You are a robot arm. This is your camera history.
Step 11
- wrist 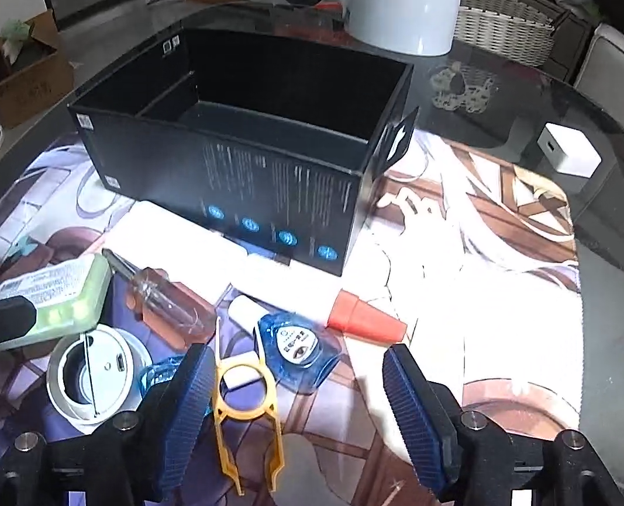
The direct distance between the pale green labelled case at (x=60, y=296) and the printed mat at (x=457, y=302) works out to 204 mm.
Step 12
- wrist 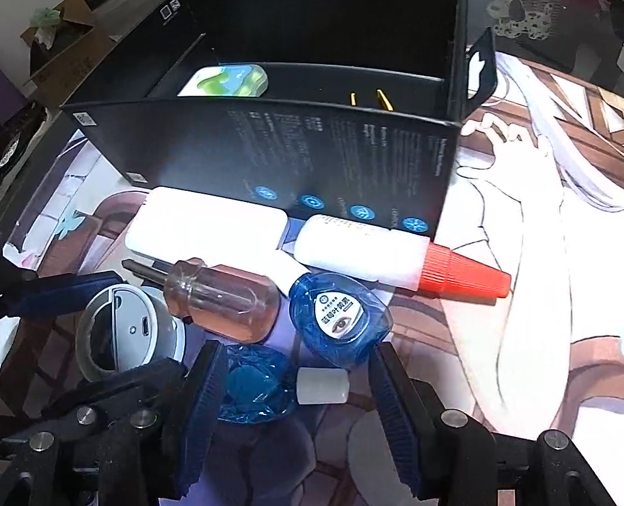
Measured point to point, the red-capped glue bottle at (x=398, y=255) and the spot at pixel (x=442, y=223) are 38 mm apart.
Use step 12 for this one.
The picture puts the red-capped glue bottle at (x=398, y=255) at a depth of 129 mm.
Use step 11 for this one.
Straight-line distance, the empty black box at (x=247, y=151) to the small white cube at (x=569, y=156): 279 mm.
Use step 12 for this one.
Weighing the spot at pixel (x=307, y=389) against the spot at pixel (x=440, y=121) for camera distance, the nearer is the spot at pixel (x=440, y=121).
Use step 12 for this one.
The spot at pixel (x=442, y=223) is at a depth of 152 mm.
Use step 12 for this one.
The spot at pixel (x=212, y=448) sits 127 mm from the camera.
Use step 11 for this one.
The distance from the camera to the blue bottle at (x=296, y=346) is 148 mm.
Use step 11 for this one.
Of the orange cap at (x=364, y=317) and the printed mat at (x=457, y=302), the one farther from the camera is the printed mat.
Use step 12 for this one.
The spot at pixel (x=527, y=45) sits 680 mm from the camera.
